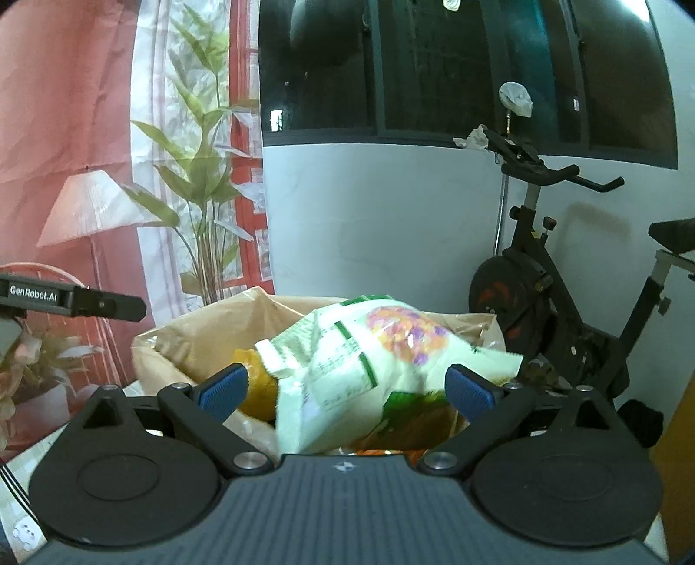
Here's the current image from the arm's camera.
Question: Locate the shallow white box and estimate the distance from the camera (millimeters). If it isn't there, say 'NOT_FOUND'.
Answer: NOT_FOUND

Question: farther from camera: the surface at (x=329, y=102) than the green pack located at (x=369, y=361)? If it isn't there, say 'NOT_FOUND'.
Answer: yes

